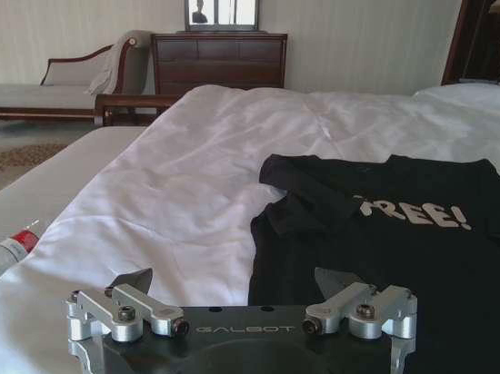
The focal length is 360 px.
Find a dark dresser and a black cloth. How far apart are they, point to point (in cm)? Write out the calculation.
Dark dresser: at (245, 61), depth ~ 306.5 cm
Black cloth: at (415, 224), depth ~ 50.6 cm
Difference in the image plane ~ 118.1 cm
Depth difference = 306.5 - 50.6 = 255.9 cm
Distance = sqrt(difference in the image plane**2 + depth difference**2) = sqrt(118.1**2 + 255.9**2) = 281.8 cm
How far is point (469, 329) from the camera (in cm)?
32.9
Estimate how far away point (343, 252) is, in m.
0.430
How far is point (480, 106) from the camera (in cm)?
131.2
